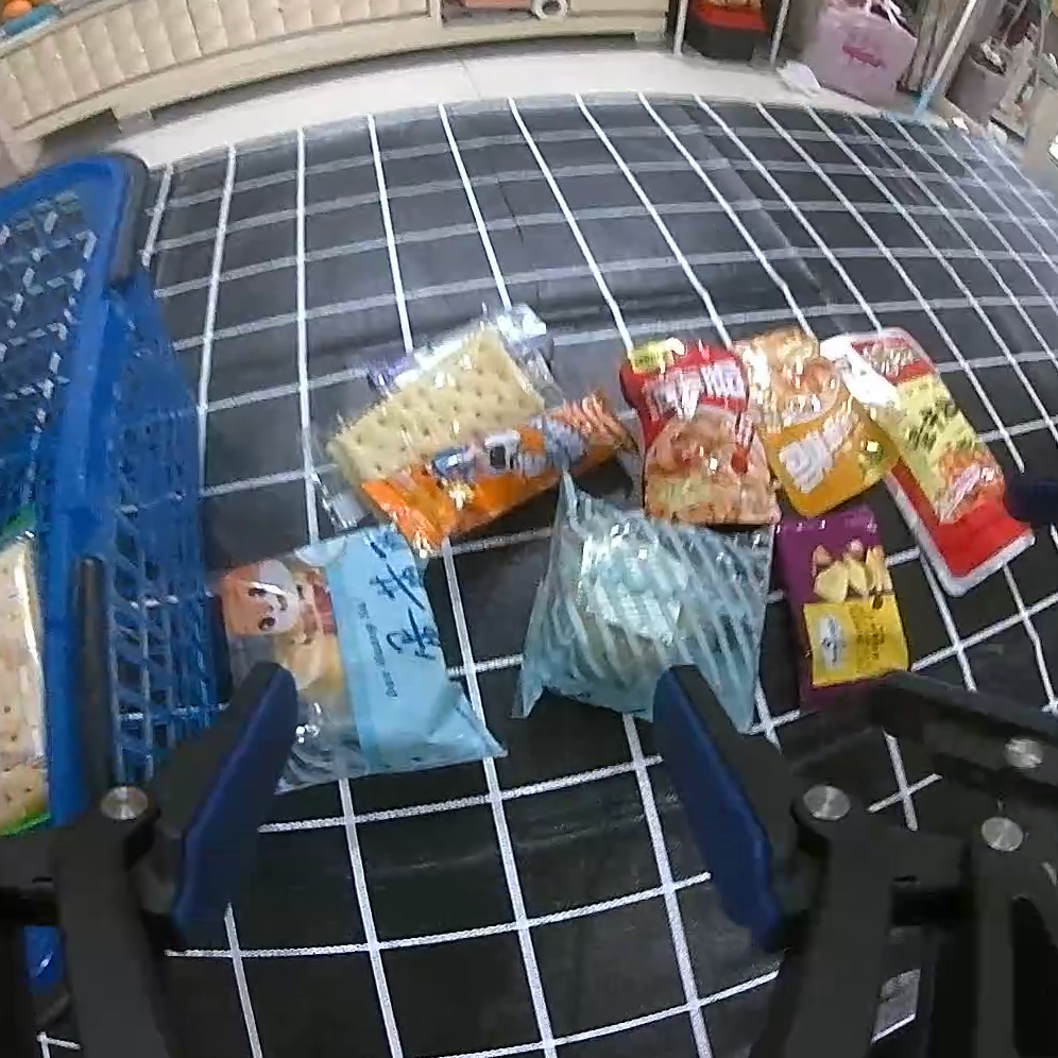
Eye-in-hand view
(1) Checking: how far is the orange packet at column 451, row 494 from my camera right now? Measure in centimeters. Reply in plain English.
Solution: Relative to the camera, the orange packet at column 451, row 494 sits at a depth of 22.0 centimeters.
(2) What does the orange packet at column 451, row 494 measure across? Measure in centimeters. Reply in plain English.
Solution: In reality, the orange packet at column 451, row 494 is 2.7 centimeters wide.
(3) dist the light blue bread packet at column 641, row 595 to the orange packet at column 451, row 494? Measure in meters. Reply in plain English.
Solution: In the real scene, the light blue bread packet at column 641, row 595 and the orange packet at column 451, row 494 are separated by 0.071 meters, point to point.
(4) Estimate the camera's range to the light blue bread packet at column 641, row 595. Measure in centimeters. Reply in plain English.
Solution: Looking through the camera, the light blue bread packet at column 641, row 595 is about 20.0 centimeters away.
